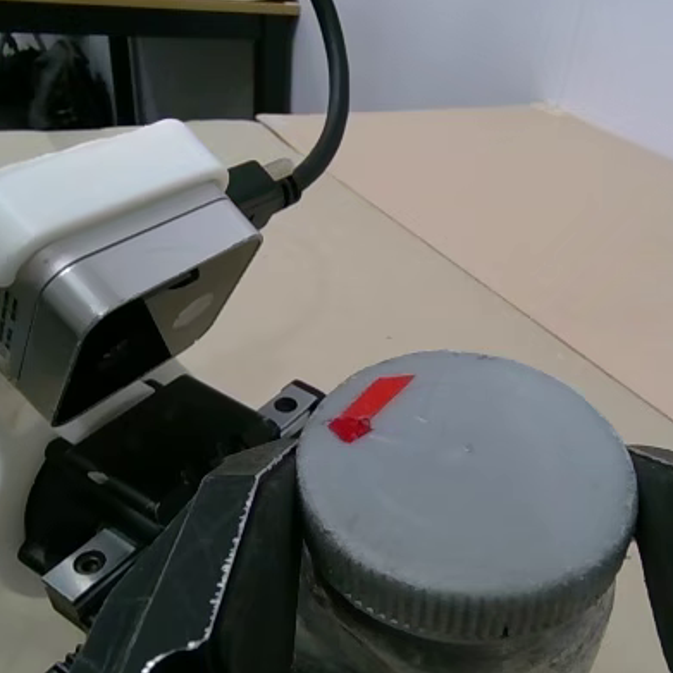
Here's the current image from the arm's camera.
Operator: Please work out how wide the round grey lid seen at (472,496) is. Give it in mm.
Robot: about 45 mm
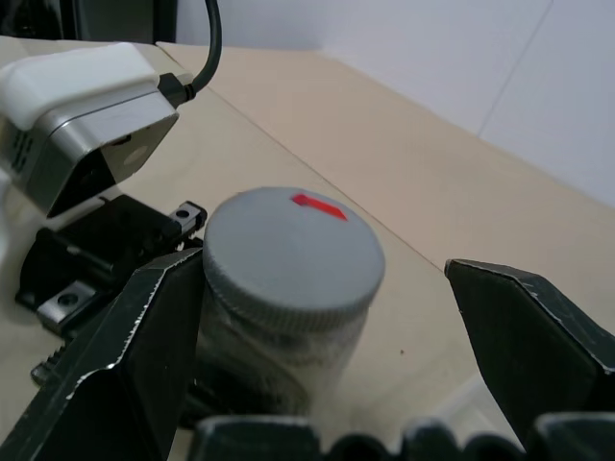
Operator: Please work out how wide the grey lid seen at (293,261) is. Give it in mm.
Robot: about 45 mm
